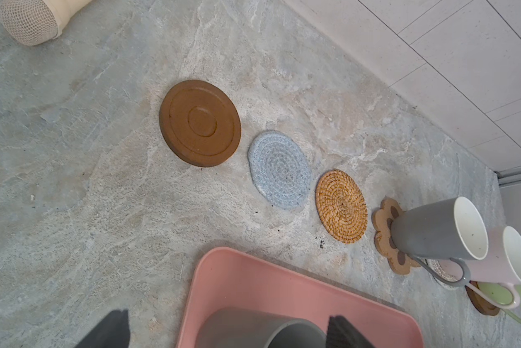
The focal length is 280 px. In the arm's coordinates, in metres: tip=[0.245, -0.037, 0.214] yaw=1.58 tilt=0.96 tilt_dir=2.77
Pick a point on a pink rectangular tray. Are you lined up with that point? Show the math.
Pink rectangular tray: at (234, 280)
Going straight down, the gripper lands at: (126, 297)
Offset right in the picture ~ 0.114 m
Offset up in the picture ~ 0.014 m
Picture right, in the arm's axes = (cos(yaw), sin(yaw)) = (cos(1.58), sin(1.58)) = (-0.009, 1.000)
Picture up, in the arm's axes = (-sin(yaw), cos(yaw)) = (-1.000, -0.009)
Move = offset right * picture right + offset up * picture up = 0.114 * (-0.009, 1.000) + 0.014 * (-1.000, -0.009) = (-0.015, 0.114) m
Target = tip + move = (0.245, -0.037) + (-0.015, 0.114) = (0.230, 0.077) m
Length of the move = sqrt((-0.015)**2 + 0.114**2) = 0.115 m
Lined up (within 0.02 m)? 0.115 >= 0.02, so no
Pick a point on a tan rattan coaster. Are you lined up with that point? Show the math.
Tan rattan coaster: at (339, 197)
Going straight down, the gripper lands at: (126, 297)
Offset right in the picture ~ 0.300 m
Offset up in the picture ~ 0.127 m
Picture right, in the arm's axes = (cos(yaw), sin(yaw)) = (cos(1.58), sin(1.58)) = (-0.009, 1.000)
Picture up, in the arm's axes = (-sin(yaw), cos(yaw)) = (-1.000, -0.009)
Move = offset right * picture right + offset up * picture up = 0.300 * (-0.009, 1.000) + 0.127 * (-1.000, -0.009) = (-0.130, 0.299) m
Target = tip + move = (0.245, -0.037) + (-0.130, 0.299) = (0.115, 0.262) m
Length of the move = sqrt((-0.130)**2 + 0.299**2) = 0.326 m
Lined up (within 0.02 m)? 0.326 >= 0.02, so no
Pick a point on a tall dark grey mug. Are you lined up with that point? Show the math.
Tall dark grey mug: at (442, 230)
Going straight down, the gripper lands at: (126, 297)
Offset right in the picture ~ 0.402 m
Offset up in the picture ~ 0.075 m
Picture right, in the arm's axes = (cos(yaw), sin(yaw)) = (cos(1.58), sin(1.58)) = (-0.009, 1.000)
Picture up, in the arm's axes = (-sin(yaw), cos(yaw)) = (-1.000, -0.009)
Move = offset right * picture right + offset up * picture up = 0.402 * (-0.009, 1.000) + 0.075 * (-1.000, -0.009) = (-0.079, 0.401) m
Target = tip + move = (0.245, -0.037) + (-0.079, 0.401) = (0.166, 0.364) m
Length of the move = sqrt((-0.079)**2 + 0.401**2) = 0.409 m
Lined up (within 0.02 m)? 0.409 >= 0.02, so no
